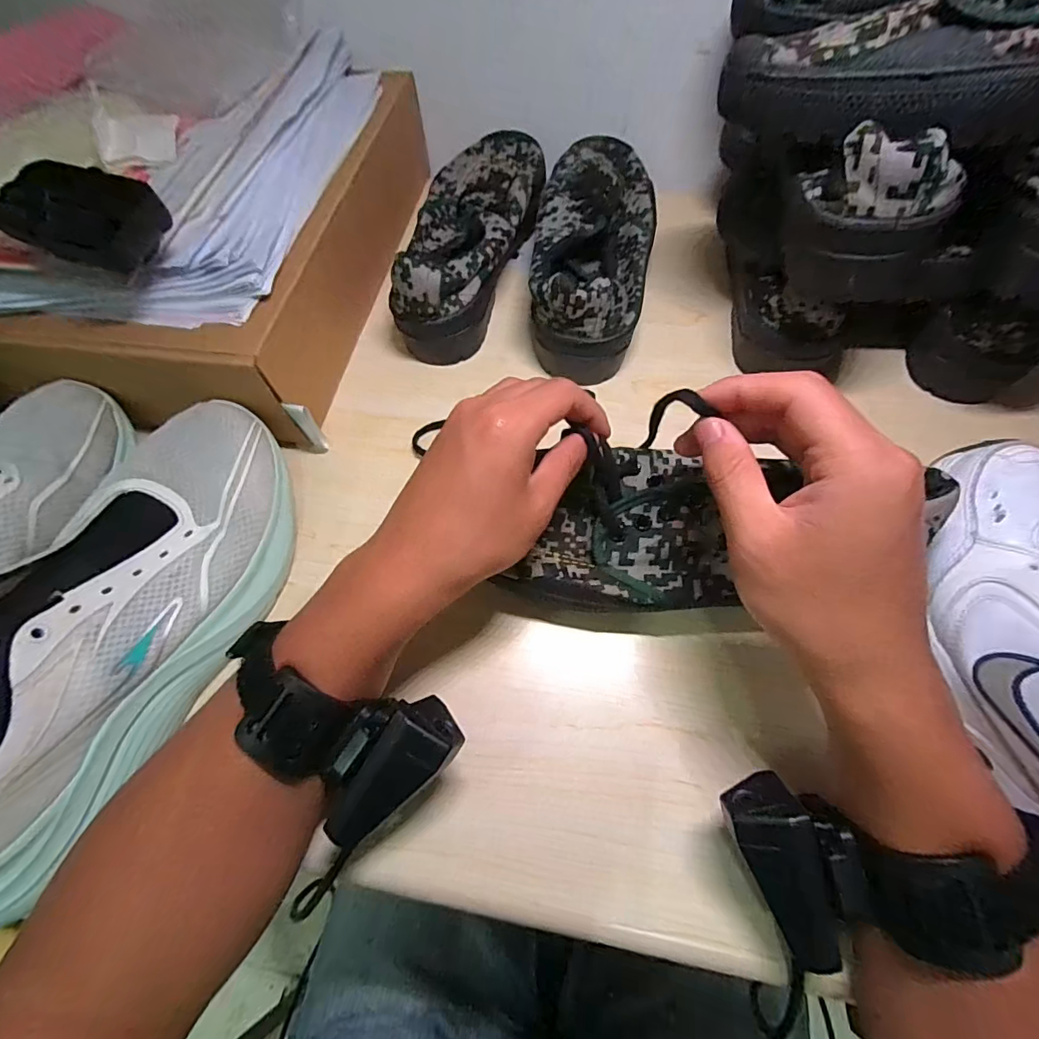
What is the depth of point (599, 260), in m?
0.371
